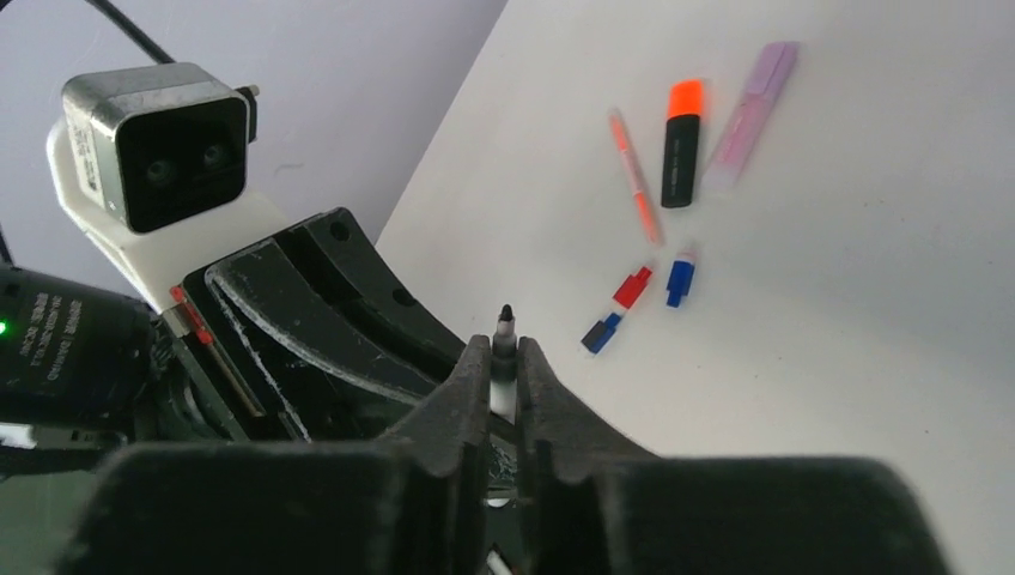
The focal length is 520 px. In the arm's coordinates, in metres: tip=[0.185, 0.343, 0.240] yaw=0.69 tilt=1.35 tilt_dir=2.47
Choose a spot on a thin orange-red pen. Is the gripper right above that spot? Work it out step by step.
Thin orange-red pen: at (636, 179)
Spot straight below the gripper: (760, 422)
Gap right in the picture ≈ -0.065 m
Gap up in the picture ≈ 0.201 m
Picture right, in the arm's axes = (cos(yaw), sin(yaw)) = (cos(0.69), sin(0.69)) = (0.771, 0.637)
Picture up, in the arm's axes = (-sin(yaw), cos(yaw)) = (-0.637, 0.771)
Move = gap right × picture right + gap up × picture up = -0.065 × (0.771, 0.637) + 0.201 × (-0.637, 0.771) = (-0.178, 0.114) m
Target = tip + move = (0.185, 0.343) + (-0.178, 0.114) = (0.007, 0.457) m
Distance to move = √((-0.178)² + 0.114²) = 0.211 m
Lined up (within 0.02 m)? 0.211 ≥ 0.02, so no
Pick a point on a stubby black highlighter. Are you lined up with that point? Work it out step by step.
Stubby black highlighter: at (688, 90)
Spot straight below the gripper: (760, 422)
Gap right in the picture ≈ -0.009 m
Gap up in the picture ≈ 0.258 m
Picture right, in the arm's axes = (cos(yaw), sin(yaw)) = (cos(0.69), sin(0.69)) = (0.771, 0.637)
Picture up, in the arm's axes = (-sin(yaw), cos(yaw)) = (-0.637, 0.771)
Move = gap right × picture right + gap up × picture up = -0.009 × (0.771, 0.637) + 0.258 × (-0.637, 0.771) = (-0.171, 0.193) m
Target = tip + move = (0.185, 0.343) + (-0.171, 0.193) = (0.014, 0.536) m
Distance to move = √((-0.171)² + 0.193²) = 0.258 m
Lined up (within 0.02 m)? 0.258 ≥ 0.02, so no
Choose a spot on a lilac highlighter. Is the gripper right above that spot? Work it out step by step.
Lilac highlighter: at (777, 59)
Spot straight below the gripper: (760, 422)
Gap right in the picture ≈ 0.055 m
Gap up in the picture ≈ 0.249 m
Picture right, in the arm's axes = (cos(yaw), sin(yaw)) = (cos(0.69), sin(0.69)) = (0.771, 0.637)
Picture up, in the arm's axes = (-sin(yaw), cos(yaw)) = (-0.637, 0.771)
Move = gap right × picture right + gap up × picture up = 0.055 × (0.771, 0.637) + 0.249 × (-0.637, 0.771) = (-0.116, 0.227) m
Target = tip + move = (0.185, 0.343) + (-0.116, 0.227) = (0.069, 0.570) m
Distance to move = √((-0.116)² + 0.227²) = 0.255 m
Lined up (within 0.02 m)? 0.255 ≥ 0.02, so no
